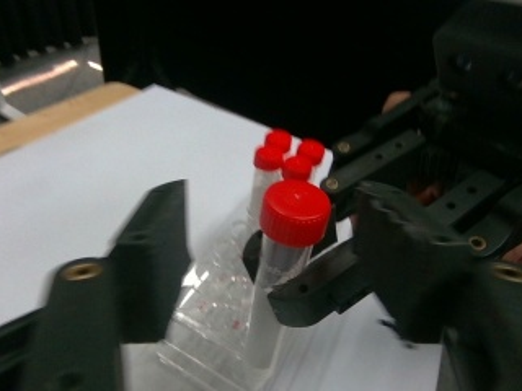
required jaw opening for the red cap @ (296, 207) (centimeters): 2.5
